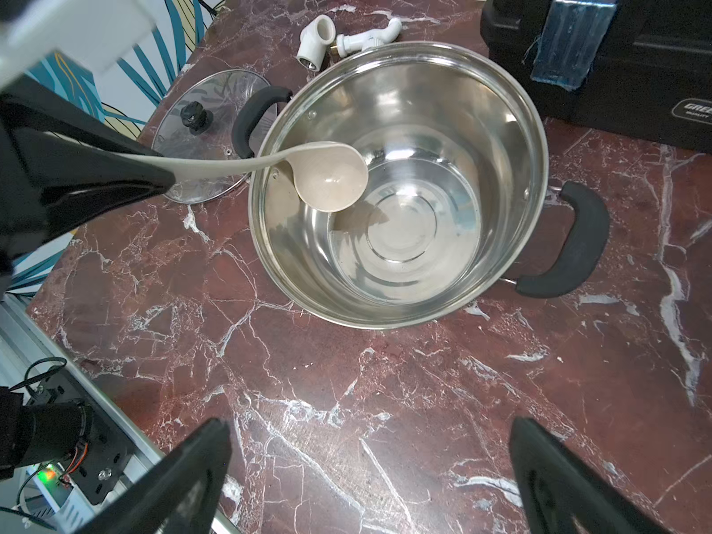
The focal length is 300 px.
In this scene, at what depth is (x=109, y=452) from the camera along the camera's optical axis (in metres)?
0.388

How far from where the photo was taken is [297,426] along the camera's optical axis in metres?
0.339

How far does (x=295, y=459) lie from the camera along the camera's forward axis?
0.331 meters

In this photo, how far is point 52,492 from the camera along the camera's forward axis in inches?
16.06

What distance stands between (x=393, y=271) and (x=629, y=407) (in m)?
0.245

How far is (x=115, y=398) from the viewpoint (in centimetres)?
42.1

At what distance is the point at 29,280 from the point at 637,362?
90.3cm

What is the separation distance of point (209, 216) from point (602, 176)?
1.673ft

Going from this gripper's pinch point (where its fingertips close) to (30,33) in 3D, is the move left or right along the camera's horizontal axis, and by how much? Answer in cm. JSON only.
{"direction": "left", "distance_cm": 8.7}

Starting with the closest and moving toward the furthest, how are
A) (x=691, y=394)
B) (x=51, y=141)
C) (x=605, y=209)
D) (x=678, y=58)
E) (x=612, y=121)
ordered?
1. (x=51, y=141)
2. (x=605, y=209)
3. (x=678, y=58)
4. (x=691, y=394)
5. (x=612, y=121)

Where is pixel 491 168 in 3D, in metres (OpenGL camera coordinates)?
(0.135, 0.091, -0.292)

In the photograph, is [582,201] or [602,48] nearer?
[582,201]

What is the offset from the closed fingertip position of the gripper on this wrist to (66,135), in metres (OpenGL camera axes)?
(-0.135, 0.105, -0.043)

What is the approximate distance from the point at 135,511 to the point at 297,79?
1.774 feet

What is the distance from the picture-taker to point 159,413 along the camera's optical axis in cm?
39.5

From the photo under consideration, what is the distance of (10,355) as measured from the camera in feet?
1.630

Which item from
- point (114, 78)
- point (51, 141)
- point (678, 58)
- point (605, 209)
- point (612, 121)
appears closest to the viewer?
point (51, 141)

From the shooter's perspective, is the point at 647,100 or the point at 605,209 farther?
the point at 647,100

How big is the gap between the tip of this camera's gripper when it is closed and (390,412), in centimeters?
24.0

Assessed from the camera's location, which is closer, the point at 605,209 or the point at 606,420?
the point at 605,209

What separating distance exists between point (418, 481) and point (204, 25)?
858mm

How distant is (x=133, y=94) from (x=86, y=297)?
370mm

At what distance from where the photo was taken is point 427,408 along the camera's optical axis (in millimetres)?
306

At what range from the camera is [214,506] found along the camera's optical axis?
9.1 cm

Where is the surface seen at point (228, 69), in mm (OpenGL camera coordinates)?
(-228, 333, -544)

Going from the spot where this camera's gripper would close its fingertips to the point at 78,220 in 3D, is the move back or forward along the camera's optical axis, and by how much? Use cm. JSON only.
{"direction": "forward", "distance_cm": 6.3}

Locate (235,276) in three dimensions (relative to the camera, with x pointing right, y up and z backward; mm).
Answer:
(-164, -11, -418)
